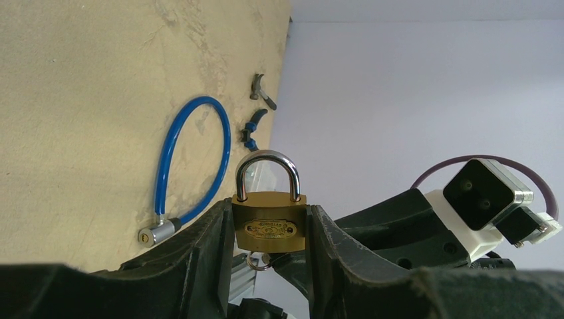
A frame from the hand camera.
The overall length of the brass padlock works out to 5.0 cm.
The nearer to the camera, of the small hammer and the silver shackle, is the silver shackle.
The estimated width of the brass padlock is 3.5 cm.
